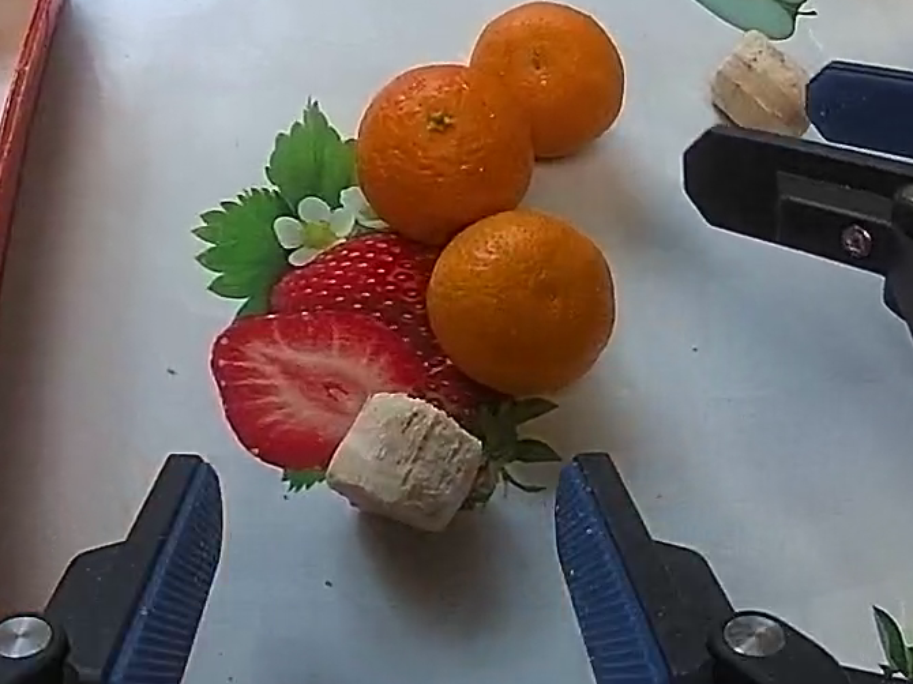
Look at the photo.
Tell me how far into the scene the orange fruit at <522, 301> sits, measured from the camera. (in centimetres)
Roughly 14.4 centimetres.
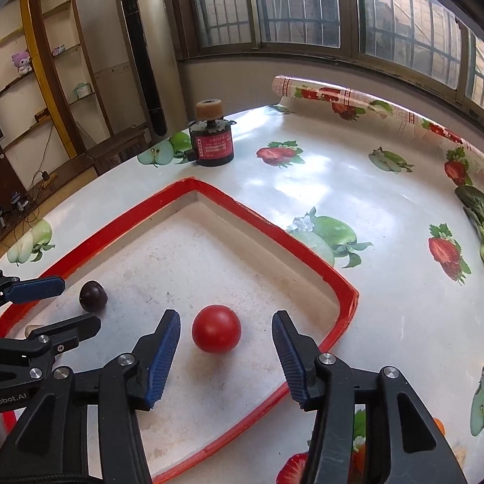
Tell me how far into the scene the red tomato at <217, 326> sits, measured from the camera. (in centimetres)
Roughly 13.4 centimetres.
